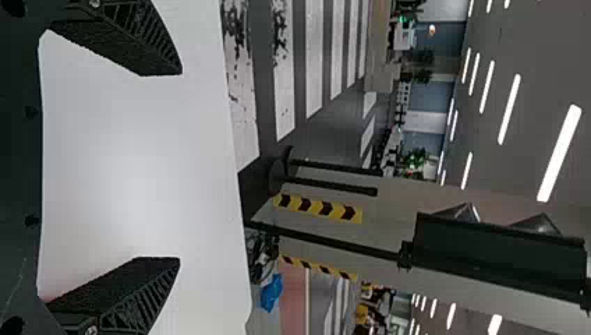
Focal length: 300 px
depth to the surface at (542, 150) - 384.5 centimeters.
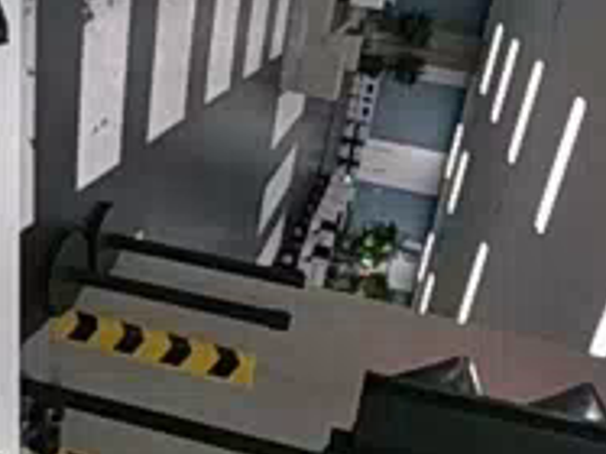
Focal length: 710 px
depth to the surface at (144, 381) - 276.2 centimeters.
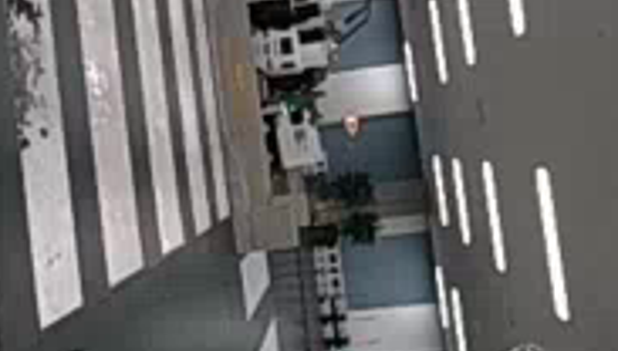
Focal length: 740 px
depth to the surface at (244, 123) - 728.2 centimeters.
